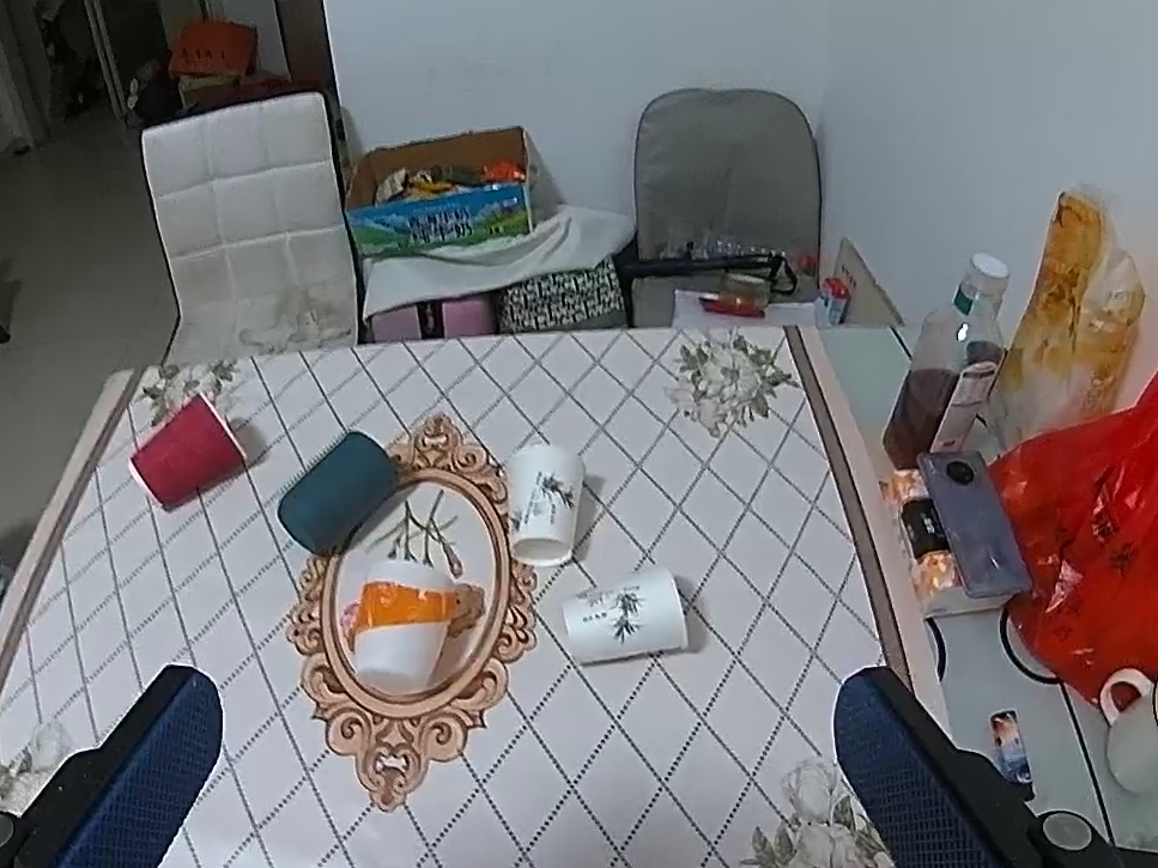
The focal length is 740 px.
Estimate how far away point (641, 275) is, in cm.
147.6
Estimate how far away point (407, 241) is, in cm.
137.1
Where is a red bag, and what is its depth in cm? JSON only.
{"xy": [1121, 510], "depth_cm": 46.6}
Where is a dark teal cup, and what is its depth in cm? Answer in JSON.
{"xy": [337, 492], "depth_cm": 66.3}
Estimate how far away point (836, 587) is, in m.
0.63
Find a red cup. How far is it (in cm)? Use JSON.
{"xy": [187, 453], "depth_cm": 70.4}
